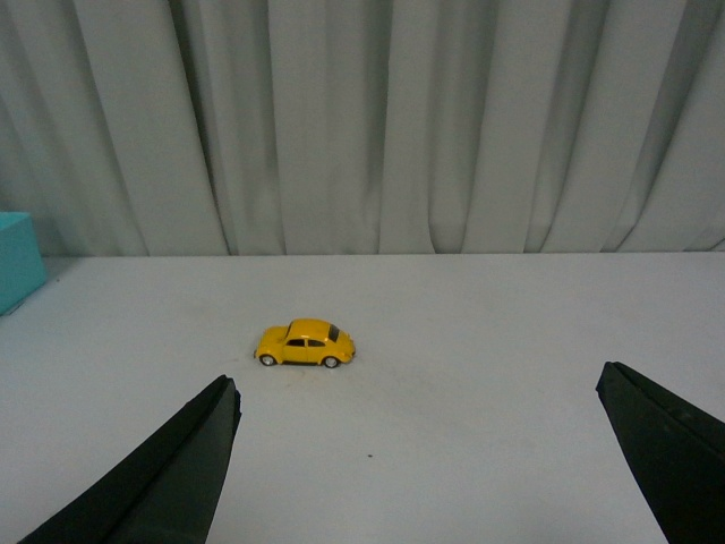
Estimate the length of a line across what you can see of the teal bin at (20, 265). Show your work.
Actual span: about 11.5 cm
Opposite edges: (23, 213), (23, 298)
Apparent span = 298 - 213 = 85 px
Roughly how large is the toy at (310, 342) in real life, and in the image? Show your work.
Actual span: about 10.1 cm
Opposite edges: (260, 341), (354, 344)
Apparent span = sqrt((354 - 260)^2 + (344 - 341)^2) = 94 px
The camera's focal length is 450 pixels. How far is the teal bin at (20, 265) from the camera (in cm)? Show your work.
Depth = focal length * actual span / apparent span = 450 * 11.5 / 85 = 60.9 cm
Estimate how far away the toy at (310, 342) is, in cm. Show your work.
Depth = focal length * actual span / apparent span = 450 * 10.1 / 94 = 48.4 cm
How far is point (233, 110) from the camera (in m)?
0.567
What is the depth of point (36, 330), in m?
0.564
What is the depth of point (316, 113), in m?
0.561
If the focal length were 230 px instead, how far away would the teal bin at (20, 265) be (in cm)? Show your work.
Depth = focal length * actual span / apparent span = 230 * 11.5 / 85 = 31.1 cm
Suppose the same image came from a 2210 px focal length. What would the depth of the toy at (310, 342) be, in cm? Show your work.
Depth = focal length * actual span / apparent span = 2210 * 10.1 / 94 = 237.5 cm
